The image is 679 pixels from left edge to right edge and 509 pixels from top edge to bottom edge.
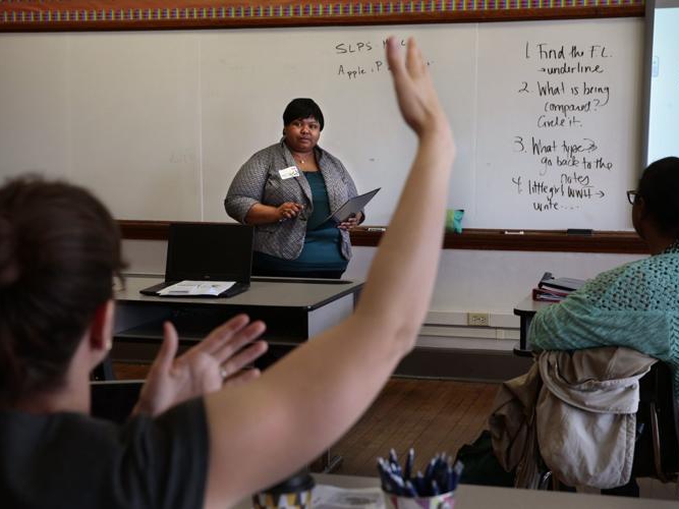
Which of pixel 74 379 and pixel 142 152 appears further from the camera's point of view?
pixel 142 152

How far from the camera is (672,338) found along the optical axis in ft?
7.99

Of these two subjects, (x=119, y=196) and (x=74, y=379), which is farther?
(x=119, y=196)

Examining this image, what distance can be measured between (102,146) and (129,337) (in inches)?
91.6

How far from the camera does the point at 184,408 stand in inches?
33.5

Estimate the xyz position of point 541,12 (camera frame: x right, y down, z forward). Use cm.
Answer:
(108, -130, 499)

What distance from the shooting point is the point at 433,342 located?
5463 millimetres

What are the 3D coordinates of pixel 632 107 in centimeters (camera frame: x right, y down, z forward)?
(156, -78, 494)

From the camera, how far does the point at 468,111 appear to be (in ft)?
17.0

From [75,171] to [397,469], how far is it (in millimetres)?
5045

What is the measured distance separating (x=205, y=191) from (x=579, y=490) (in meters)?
3.19

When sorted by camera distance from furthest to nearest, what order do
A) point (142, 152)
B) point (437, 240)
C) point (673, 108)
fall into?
point (142, 152) → point (673, 108) → point (437, 240)

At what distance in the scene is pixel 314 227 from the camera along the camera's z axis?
4.70 meters

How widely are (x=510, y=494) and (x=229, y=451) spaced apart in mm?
698

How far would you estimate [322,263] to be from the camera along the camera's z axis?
4.74 metres

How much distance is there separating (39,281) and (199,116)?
485cm

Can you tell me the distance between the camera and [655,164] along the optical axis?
2.63 m

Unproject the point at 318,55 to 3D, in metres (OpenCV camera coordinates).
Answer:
(-0.12, -1.14, 5.33)

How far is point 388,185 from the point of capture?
17.5 feet

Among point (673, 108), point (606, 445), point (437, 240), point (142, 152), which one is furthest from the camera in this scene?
point (142, 152)

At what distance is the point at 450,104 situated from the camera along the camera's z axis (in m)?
5.21

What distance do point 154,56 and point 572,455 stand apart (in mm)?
3959
